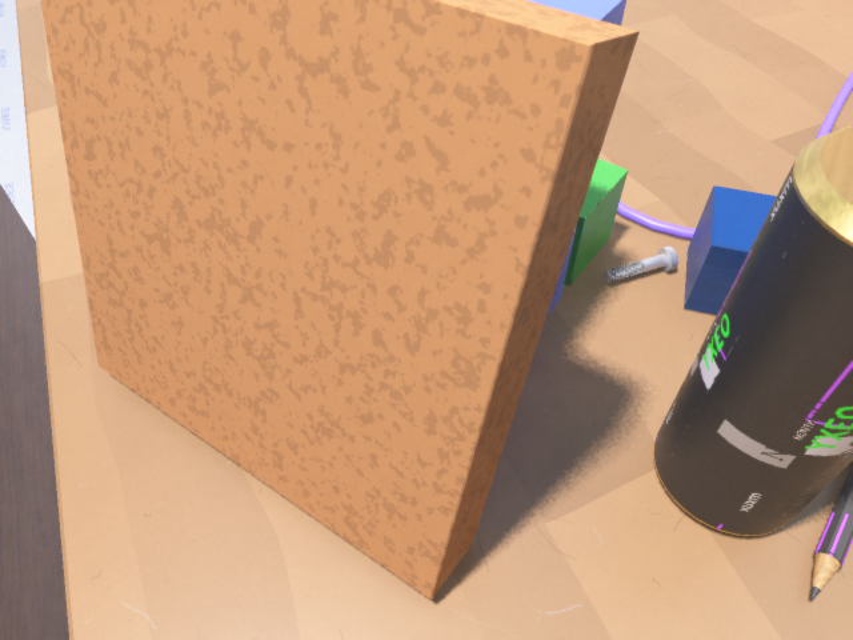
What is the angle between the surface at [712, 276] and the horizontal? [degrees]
90
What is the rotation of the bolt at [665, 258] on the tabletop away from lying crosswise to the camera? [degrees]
21
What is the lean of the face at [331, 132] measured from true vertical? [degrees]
17
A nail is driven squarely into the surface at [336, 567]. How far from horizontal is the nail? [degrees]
90
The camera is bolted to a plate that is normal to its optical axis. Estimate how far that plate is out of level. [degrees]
41
